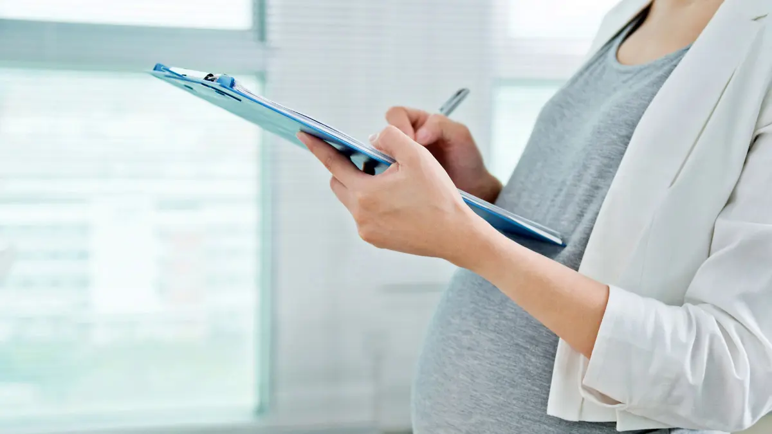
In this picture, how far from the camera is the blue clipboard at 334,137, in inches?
23.3 inches.

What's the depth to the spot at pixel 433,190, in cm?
60.2 centimetres.

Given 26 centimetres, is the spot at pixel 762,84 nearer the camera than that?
No.

